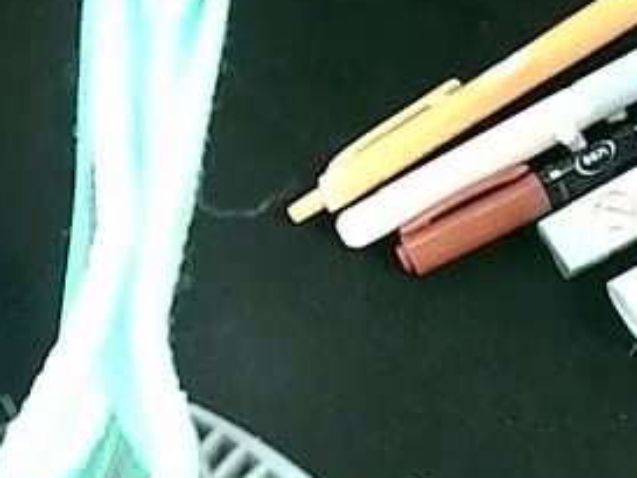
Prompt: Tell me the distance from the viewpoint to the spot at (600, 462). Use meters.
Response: 0.296 meters

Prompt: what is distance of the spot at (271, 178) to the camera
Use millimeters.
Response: 320 millimeters

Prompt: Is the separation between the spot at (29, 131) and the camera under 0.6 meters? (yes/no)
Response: yes

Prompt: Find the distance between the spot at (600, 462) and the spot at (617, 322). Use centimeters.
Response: 3.8 centimeters

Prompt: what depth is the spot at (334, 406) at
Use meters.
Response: 0.309 meters

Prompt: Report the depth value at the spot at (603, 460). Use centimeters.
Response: 29.6 centimeters

